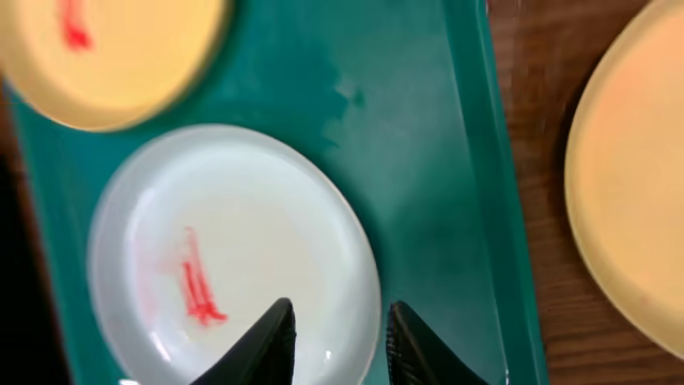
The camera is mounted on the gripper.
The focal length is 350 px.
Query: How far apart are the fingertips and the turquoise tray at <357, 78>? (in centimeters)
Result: 13.5 cm.
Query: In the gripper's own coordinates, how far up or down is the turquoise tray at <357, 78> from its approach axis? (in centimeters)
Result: 4.9 cm up.
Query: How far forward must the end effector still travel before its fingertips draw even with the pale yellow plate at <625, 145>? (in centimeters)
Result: 7.9 cm.
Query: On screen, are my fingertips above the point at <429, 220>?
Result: No.
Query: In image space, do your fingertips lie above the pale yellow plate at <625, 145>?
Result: No.
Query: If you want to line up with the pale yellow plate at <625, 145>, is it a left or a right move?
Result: Right.
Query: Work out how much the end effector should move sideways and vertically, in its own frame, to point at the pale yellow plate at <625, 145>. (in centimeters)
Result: 12.9 cm right; 2.5 cm up.
